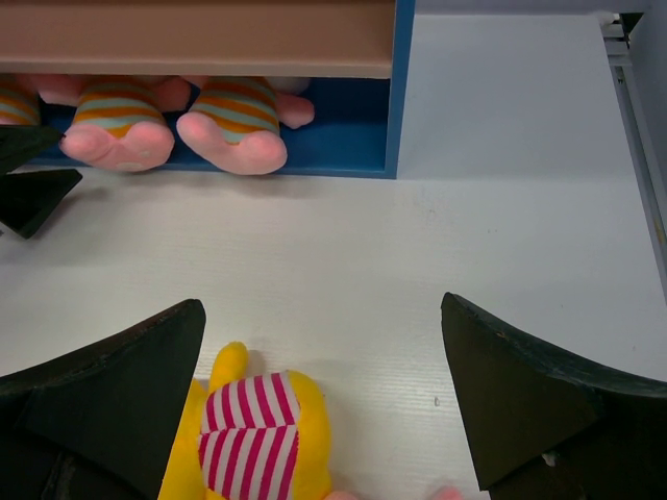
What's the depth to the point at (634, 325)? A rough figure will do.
342mm.

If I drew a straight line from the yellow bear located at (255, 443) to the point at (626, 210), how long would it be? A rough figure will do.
385mm.

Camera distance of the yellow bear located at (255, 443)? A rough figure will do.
251mm.

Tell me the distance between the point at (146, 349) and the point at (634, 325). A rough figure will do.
383mm.

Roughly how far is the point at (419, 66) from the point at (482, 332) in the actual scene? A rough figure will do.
444mm.

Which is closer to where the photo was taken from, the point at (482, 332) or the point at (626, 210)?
The point at (482, 332).

